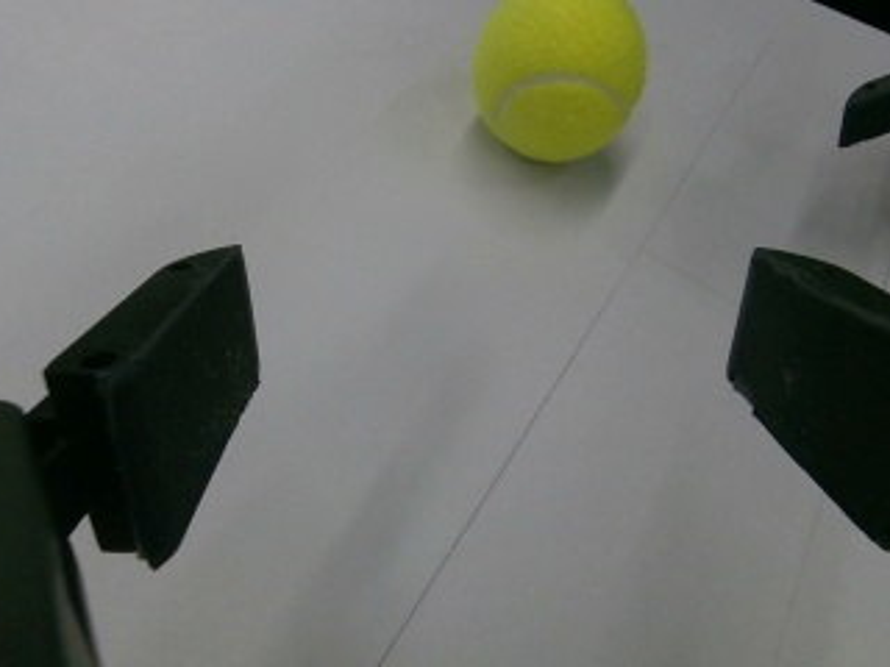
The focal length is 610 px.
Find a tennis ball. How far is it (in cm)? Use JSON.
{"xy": [560, 48], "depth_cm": 20.5}
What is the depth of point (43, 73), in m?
0.241
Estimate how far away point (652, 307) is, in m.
0.225
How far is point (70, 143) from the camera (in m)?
0.224
